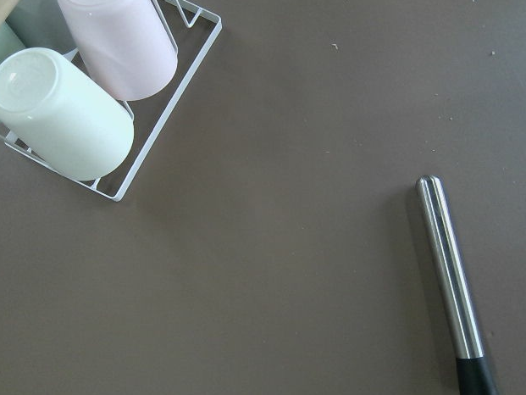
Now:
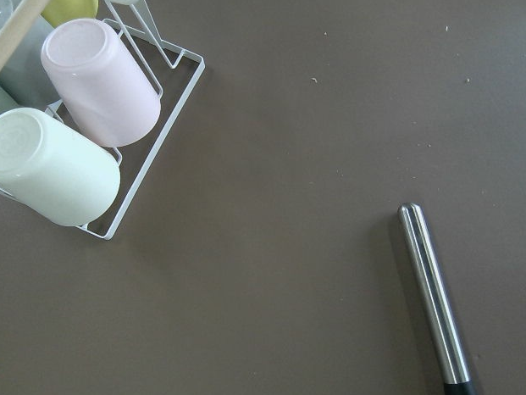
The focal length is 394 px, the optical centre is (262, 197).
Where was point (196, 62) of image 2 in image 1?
[213, 22]
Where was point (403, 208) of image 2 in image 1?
[422, 180]
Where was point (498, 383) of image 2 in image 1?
[511, 361]
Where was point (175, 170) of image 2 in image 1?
[188, 133]
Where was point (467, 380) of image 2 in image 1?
[480, 355]
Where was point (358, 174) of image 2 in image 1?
[377, 144]
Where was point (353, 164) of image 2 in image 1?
[372, 134]
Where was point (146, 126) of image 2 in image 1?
[161, 81]
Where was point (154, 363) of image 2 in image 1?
[161, 327]
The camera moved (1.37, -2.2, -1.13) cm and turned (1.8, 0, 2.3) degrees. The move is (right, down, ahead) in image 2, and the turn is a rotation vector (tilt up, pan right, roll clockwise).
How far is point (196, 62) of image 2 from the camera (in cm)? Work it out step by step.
In image 1: (213, 22)
Lens distortion: small
With the camera's turn undone = (213, 22) rotated by (-1.8, 0, -2.3) degrees = (207, 39)
Parallax in y = 39 − 62 = -23 px
Pixels from centre = 39 − 197 = -158 px
Depth = (focal length × move down − pixels from centre × move ahead) ÷ parallax = (394 × (-2.2) − (-158) × (-1.13)) ÷ (-23) = (-866.8 − 178.54) ÷ (-23) = -1045.34 ÷ (-23) = 45.4 cm
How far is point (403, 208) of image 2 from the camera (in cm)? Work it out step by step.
In image 1: (422, 180)
Lens distortion: small
With the camera's turn undone = (422, 180) rotated by (-1.8, 0, -2.3) degrees = (421, 186)
Parallax in y = 186 − 208 = -22 px
Pixels from centre = 186 − 197 = -11 px
Depth = (focal length × move down − pixels from centre × move ahead) ÷ parallax = (394 × (-2.2) − (-11) × (-1.13)) ÷ (-22) = (-866.8 − 12.43) ÷ (-22) = -879.23 ÷ (-22) = 40.0 cm
